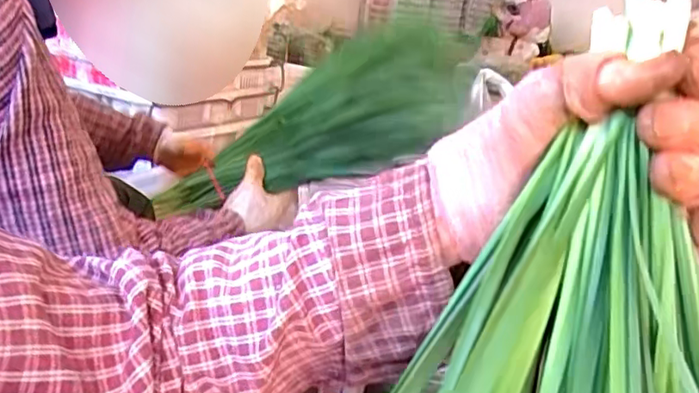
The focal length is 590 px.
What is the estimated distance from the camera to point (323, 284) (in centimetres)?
31.7

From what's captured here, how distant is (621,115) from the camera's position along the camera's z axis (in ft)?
0.809

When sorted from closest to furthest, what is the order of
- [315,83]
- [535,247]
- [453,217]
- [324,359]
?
1. [535,247]
2. [453,217]
3. [324,359]
4. [315,83]

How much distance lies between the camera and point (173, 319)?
1.072 ft

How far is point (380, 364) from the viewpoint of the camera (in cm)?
33.8

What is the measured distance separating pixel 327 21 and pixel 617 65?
2.531 meters

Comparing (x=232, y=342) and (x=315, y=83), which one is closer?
(x=232, y=342)

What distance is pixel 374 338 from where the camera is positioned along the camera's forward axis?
1.063ft

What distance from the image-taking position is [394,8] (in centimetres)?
282.5

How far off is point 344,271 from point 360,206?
0.115 feet

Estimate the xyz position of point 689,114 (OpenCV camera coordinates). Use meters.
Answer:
(0.128, -0.031, 0.229)

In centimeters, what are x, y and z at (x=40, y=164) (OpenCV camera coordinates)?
(-26.1, -2.7, 48.9)

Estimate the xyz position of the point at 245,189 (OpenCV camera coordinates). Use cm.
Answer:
(-13.7, -0.9, 77.4)

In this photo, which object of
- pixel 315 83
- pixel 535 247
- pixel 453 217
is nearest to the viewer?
pixel 535 247

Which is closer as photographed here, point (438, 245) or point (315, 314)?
point (438, 245)

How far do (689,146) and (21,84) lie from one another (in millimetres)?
470

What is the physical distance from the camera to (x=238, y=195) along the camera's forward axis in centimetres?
75.7

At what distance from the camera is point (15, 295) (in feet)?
0.842

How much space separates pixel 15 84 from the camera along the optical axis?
46.9 cm

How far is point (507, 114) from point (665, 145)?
65 millimetres

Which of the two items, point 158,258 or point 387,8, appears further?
point 387,8

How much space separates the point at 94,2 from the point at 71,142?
3.359 ft

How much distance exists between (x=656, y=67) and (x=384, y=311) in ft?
0.558
